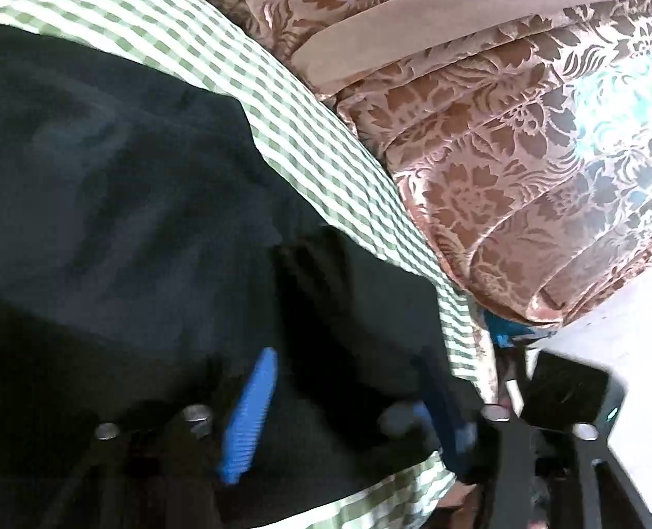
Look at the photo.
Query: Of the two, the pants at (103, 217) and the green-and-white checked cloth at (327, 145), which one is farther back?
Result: The farther one is the green-and-white checked cloth.
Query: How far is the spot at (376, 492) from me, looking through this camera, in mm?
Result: It's roughly 214 mm from the lens.
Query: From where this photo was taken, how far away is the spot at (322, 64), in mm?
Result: Estimated at 398 mm.
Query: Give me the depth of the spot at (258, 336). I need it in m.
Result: It's 0.164 m away.
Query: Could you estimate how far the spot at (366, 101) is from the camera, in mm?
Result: Looks like 475 mm.
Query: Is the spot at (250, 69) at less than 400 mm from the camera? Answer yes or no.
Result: Yes.
